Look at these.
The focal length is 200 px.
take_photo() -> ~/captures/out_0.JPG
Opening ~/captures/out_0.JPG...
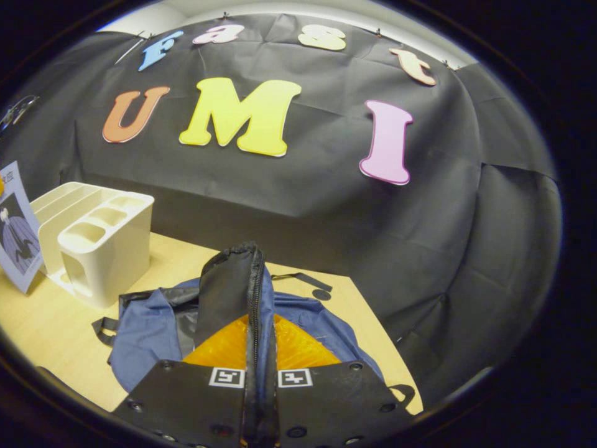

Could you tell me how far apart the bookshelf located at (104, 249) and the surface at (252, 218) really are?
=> 421mm.
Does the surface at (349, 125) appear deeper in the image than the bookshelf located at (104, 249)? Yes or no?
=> Yes.
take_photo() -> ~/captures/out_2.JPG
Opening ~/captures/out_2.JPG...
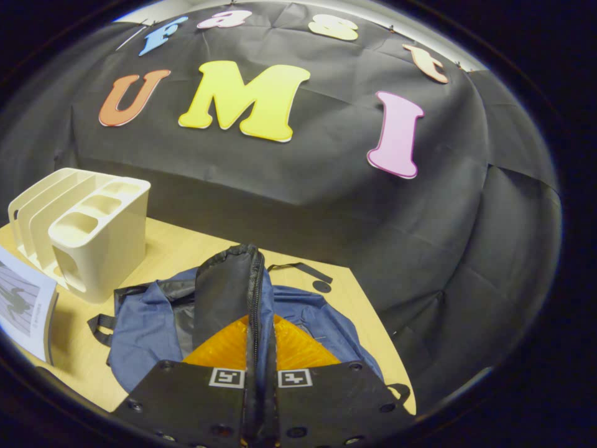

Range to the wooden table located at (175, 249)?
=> 461mm.
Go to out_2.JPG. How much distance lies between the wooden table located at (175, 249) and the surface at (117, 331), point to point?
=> 329mm.
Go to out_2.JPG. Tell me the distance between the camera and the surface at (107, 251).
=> 210mm.
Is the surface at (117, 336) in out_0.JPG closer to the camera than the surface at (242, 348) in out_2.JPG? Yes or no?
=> No.
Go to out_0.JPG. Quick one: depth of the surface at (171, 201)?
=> 564mm.
